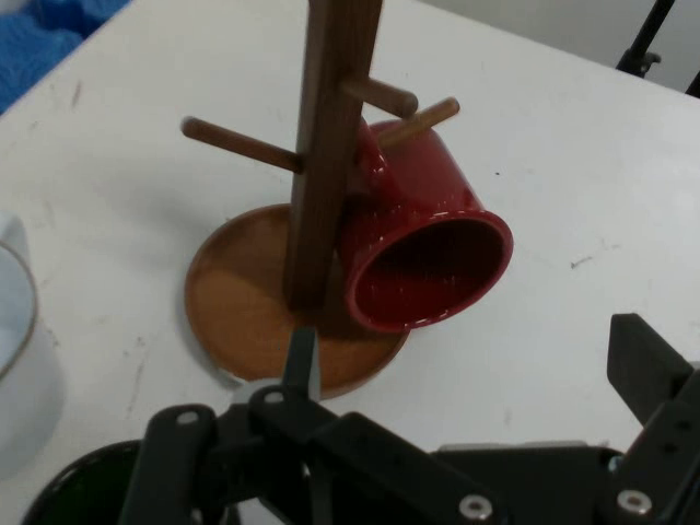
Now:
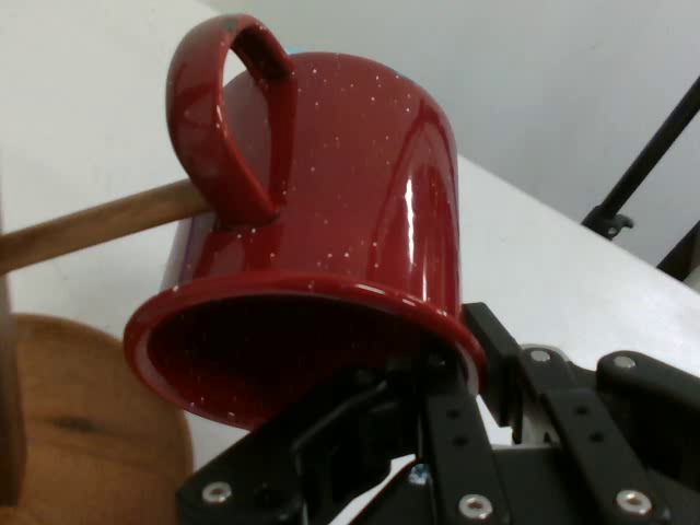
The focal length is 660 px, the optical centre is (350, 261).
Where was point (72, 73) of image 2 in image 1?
[219, 37]
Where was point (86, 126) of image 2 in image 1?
[246, 75]
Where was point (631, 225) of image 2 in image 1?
[659, 60]
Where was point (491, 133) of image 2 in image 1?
[521, 1]
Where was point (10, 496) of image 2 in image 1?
[318, 299]
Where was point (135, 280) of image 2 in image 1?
hidden
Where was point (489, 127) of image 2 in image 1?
out of view
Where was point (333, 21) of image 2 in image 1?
out of view
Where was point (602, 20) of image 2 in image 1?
out of view
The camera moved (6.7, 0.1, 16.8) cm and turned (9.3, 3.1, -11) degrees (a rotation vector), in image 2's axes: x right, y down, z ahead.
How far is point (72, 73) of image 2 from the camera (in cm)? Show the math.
Same point in image 1: (219, 37)
Lens distortion: small
With the camera's turn undone = (219, 37) rotated by (-9.3, -3.1, 11) degrees = (222, 126)
Disparity in x = 222 − 72 = 150 px
Pixels from centre = 222 − 350 = -128 px
Depth = (focal length × move right − pixels from centre × move ahead) / disparity = (660 × 6.7 − (-128) × 16.8) / 150 = (4422 − (-2150.4)) / 150 = 6572.4 / 150 = 43.8 cm
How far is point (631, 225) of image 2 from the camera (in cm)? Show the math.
Same point in image 1: (659, 60)
Lens distortion: small
With the camera's turn undone = (659, 60) rotated by (-9.3, -3.1, 11) degrees = (630, 231)
Disparity in y = 231 − 225 = 6 px, too small to triangulate
Depth by eye ≈ 68.1 cm
